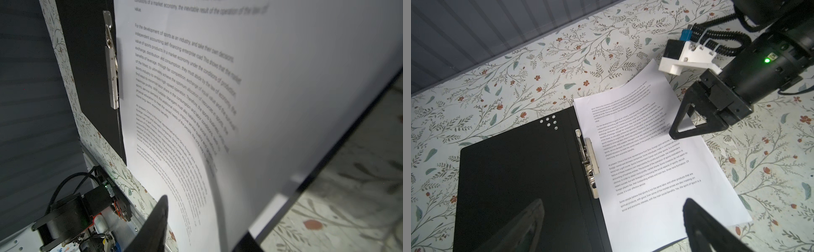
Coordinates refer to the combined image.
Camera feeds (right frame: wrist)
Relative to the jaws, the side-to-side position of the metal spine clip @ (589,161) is 4.3 centimetres left.
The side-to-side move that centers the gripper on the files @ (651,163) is 7.8 centimetres right.
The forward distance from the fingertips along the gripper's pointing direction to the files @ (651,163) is 15.5 centimetres.
